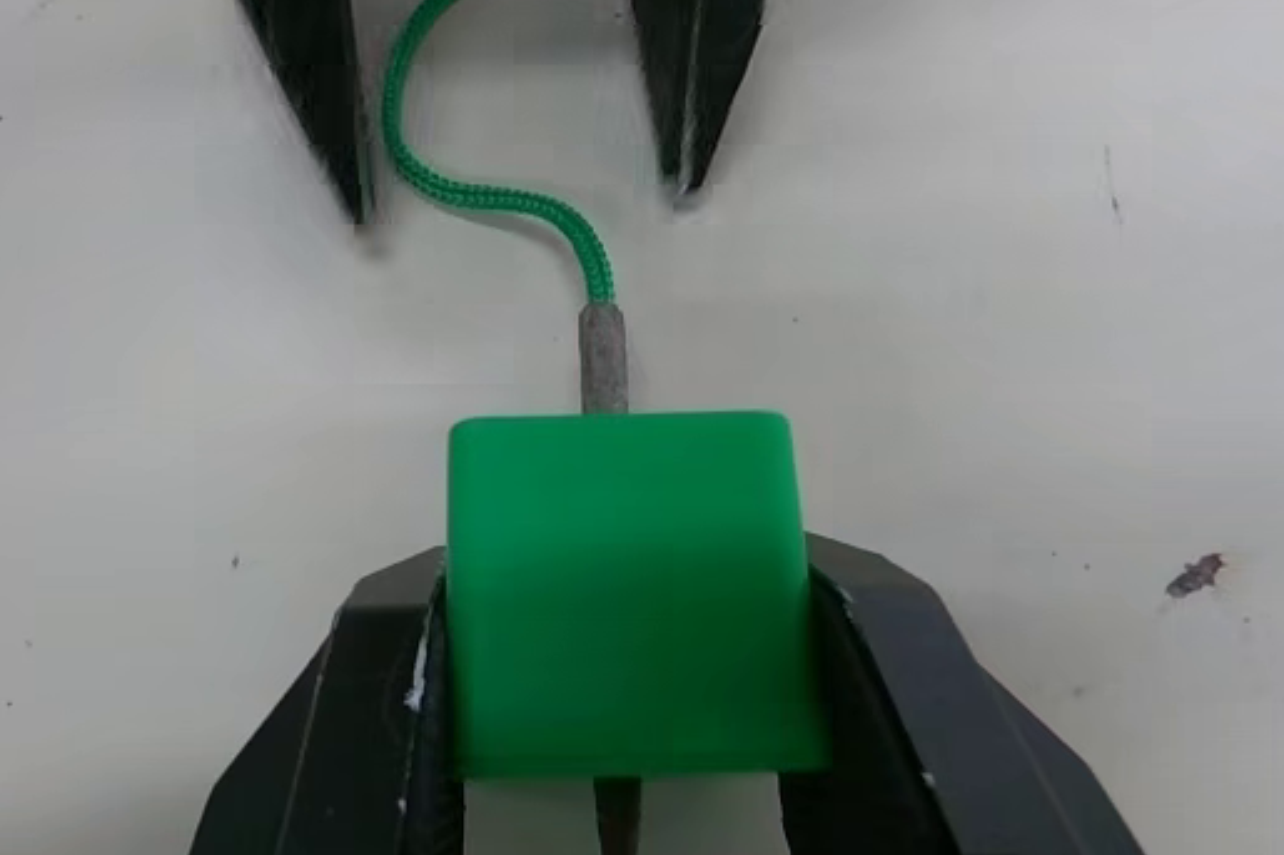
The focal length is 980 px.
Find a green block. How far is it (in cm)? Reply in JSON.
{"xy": [627, 554], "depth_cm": 7.5}
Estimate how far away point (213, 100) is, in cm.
11.6
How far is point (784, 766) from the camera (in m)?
0.071
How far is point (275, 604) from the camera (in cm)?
9.7
